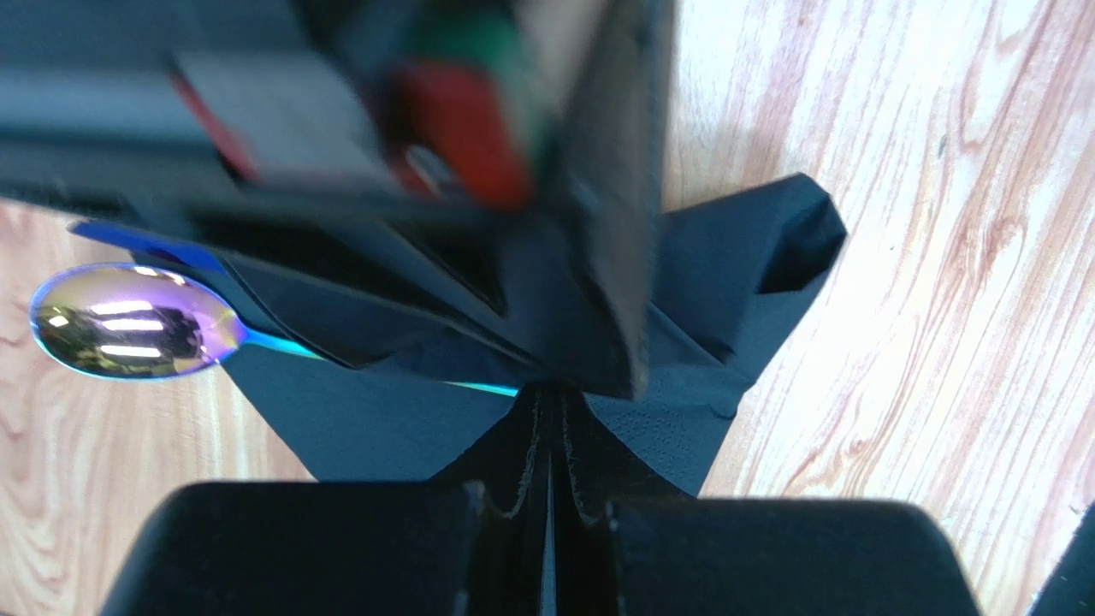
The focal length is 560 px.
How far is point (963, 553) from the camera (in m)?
0.18
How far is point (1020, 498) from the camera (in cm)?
17.4
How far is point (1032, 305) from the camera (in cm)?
15.5
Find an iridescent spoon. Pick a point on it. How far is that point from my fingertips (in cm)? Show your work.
Where the fingertips would meet: pixel (552, 384), depth ≈ 14.9 cm
Iridescent spoon: pixel (131, 322), depth ≈ 16.3 cm
Ahead = object depth - fingertip depth = 16.3 - 14.9 = 1.4 cm
Right of the fingertips ≈ -12.5 cm
Down from the fingertips ≈ -1.6 cm
Distance = √(ahead² + right² + down²) = √(1.4² + (-12.5)² + (-1.6)²) = 12.7 cm
